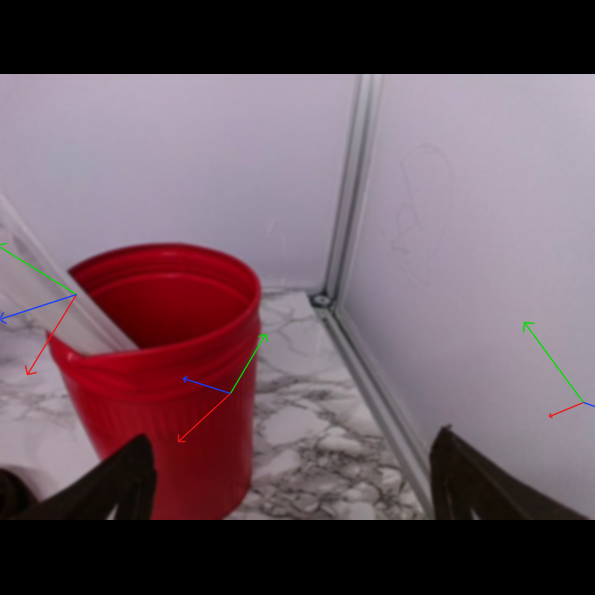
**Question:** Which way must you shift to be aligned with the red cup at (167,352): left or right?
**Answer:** To reach the red cup at (167,352), the hand has to go left.

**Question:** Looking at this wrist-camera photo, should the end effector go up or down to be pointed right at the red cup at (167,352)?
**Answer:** In the camera picture, the vertical way to aim at the red cup at (167,352) is up.

